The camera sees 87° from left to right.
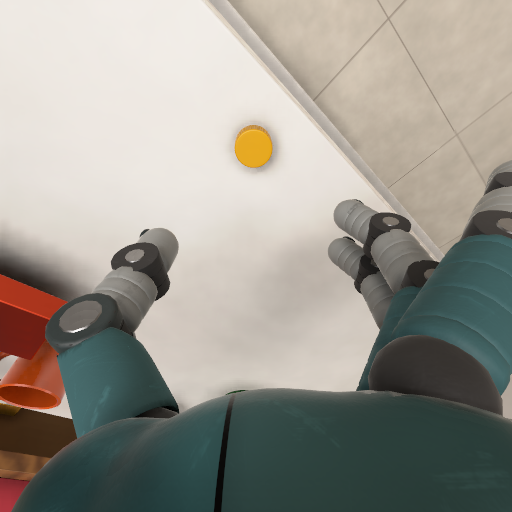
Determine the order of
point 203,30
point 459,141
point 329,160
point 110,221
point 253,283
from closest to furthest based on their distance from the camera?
point 203,30 → point 329,160 → point 110,221 → point 253,283 → point 459,141

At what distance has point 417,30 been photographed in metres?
0.832

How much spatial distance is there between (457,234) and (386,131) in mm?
700

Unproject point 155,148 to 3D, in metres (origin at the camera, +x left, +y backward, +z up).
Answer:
(0.077, -0.206, 0.082)

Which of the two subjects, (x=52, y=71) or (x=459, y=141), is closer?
(x=52, y=71)

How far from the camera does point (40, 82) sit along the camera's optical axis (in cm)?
17.7

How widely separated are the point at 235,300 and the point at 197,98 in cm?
21.1

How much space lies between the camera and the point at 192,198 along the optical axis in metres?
0.233

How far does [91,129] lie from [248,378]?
0.401 metres

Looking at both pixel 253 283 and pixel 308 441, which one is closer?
pixel 308 441

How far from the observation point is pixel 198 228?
25.4 cm

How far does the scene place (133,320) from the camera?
0.342 feet

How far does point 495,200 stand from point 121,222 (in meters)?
0.257

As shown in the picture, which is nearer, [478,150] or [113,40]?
[113,40]

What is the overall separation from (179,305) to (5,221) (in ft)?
0.593

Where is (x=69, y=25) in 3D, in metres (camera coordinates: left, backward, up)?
(0.110, -0.159, 0.136)

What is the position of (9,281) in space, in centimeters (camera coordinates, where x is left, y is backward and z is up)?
(22.0, -24.1, -2.3)

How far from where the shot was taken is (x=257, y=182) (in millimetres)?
225

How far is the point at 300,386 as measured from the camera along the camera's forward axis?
470 mm

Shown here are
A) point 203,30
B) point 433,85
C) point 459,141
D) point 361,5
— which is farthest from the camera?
point 459,141

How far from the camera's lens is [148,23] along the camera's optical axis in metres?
0.160

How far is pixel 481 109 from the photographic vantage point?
0.978 meters

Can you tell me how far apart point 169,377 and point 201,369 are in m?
0.060
